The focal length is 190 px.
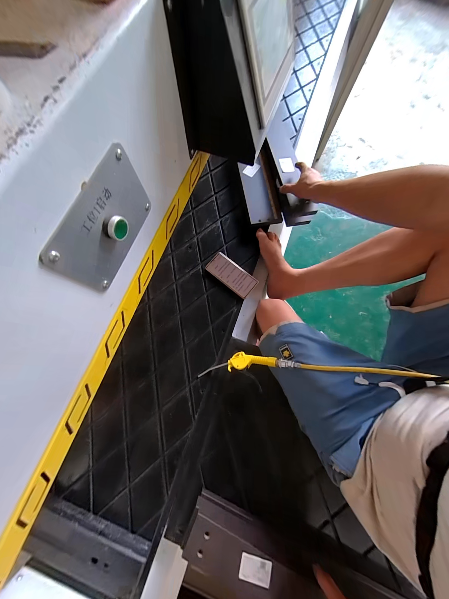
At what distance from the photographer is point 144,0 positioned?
0.593 ft

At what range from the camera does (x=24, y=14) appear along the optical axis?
17.2cm

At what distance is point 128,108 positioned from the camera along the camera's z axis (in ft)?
0.762

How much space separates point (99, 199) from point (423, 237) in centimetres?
56.0

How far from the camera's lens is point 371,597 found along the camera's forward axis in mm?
389

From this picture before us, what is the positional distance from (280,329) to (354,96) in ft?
8.412

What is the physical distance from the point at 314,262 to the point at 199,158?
1401mm

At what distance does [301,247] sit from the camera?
157.8 centimetres

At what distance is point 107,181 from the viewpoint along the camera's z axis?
0.205m

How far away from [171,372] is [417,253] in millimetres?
645

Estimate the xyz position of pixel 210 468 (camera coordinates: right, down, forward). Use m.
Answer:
(-0.036, 0.428, 0.479)

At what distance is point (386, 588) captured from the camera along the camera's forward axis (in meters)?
0.409

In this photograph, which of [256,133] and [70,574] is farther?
[70,574]

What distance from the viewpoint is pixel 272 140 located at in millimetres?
729

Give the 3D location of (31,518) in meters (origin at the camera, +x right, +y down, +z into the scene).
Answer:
(-0.276, 0.314, 0.270)

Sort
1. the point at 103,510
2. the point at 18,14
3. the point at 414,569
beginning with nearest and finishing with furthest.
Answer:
the point at 18,14
the point at 414,569
the point at 103,510

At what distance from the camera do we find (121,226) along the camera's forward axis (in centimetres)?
23.3

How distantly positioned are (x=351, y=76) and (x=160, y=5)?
5.457ft

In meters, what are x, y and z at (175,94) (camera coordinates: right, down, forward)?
(-0.067, -0.283, 0.261)

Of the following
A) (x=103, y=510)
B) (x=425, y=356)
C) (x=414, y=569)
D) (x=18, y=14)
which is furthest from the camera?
(x=103, y=510)

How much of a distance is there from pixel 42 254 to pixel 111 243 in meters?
0.081

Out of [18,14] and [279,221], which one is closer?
[18,14]
